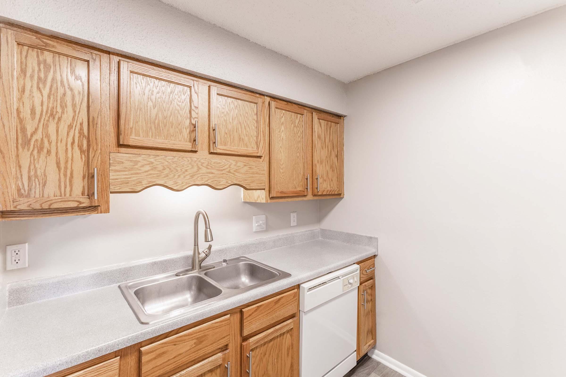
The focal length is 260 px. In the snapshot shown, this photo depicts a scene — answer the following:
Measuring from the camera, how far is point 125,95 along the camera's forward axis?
1.25 m

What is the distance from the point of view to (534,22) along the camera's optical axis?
4.80ft

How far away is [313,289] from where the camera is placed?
63.8 inches

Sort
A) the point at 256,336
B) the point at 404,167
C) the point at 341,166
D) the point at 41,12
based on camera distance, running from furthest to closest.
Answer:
the point at 341,166
the point at 404,167
the point at 256,336
the point at 41,12

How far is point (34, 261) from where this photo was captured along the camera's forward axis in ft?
4.12

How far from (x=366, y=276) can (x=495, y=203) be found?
1.02 metres

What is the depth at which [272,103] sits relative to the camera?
73.3 inches

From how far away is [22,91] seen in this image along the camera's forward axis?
102 centimetres

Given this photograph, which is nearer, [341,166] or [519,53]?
[519,53]

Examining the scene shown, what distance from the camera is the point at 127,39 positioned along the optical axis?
1.24 metres

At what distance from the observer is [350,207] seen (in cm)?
241

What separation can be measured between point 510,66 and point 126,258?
2574mm

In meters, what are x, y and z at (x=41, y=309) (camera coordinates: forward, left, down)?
(1.18, 1.11, 0.56)

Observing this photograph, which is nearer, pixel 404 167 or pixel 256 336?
pixel 256 336

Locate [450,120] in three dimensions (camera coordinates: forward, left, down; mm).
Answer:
(1781, -1166, -473)

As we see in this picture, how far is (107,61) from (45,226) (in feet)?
2.86

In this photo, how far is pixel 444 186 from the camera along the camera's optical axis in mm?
1814

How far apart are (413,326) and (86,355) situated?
2060mm

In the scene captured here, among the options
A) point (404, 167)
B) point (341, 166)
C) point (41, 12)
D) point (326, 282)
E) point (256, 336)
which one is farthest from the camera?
point (341, 166)

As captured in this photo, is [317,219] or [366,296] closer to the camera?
[366,296]

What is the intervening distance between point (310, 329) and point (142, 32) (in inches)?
76.0

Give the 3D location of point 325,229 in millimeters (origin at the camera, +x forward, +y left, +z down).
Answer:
(2617, -430, 418)

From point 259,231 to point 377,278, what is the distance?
43.1 inches
